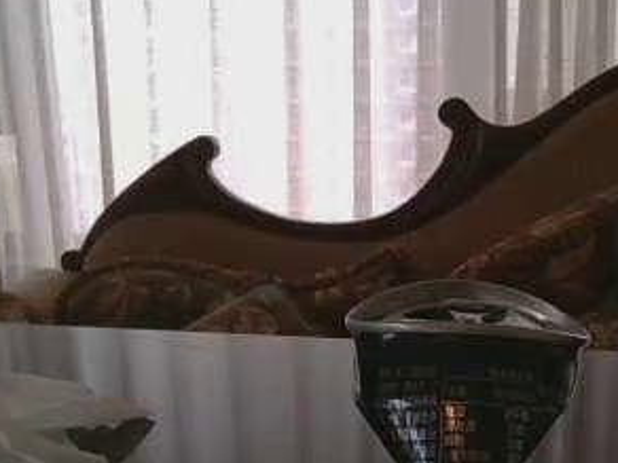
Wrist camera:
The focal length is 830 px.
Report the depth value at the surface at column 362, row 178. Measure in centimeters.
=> Depth: 234cm.
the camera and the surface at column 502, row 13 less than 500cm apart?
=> Yes.
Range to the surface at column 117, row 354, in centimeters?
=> It's roughly 51cm from the lens.
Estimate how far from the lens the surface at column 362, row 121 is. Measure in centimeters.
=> About 232cm.
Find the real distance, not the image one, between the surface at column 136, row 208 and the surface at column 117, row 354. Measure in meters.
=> Looks like 1.40m.
